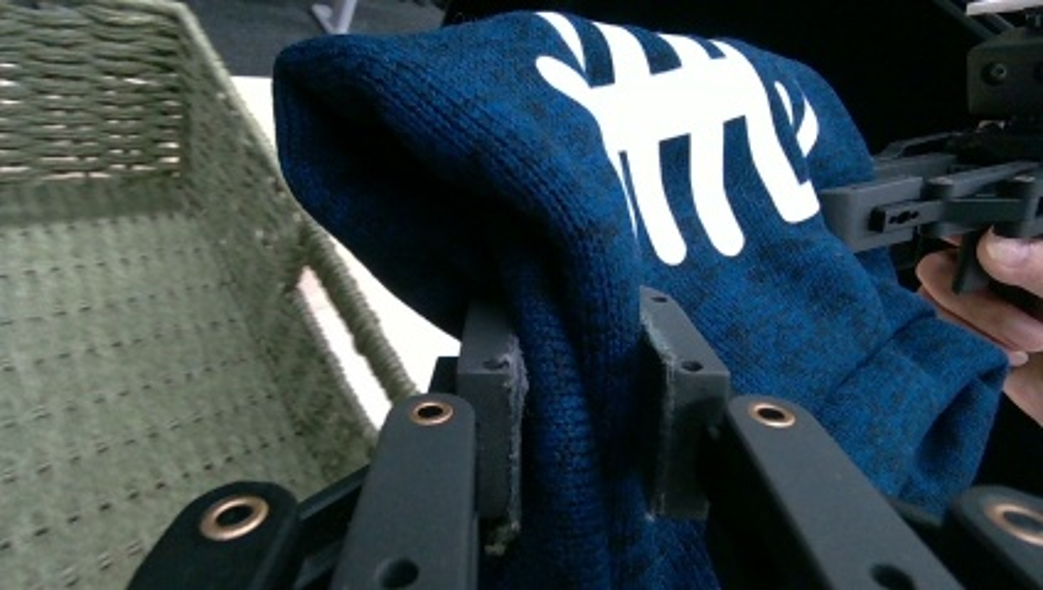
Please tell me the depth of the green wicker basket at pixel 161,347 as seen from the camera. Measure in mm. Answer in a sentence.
I'd estimate 272 millimetres.
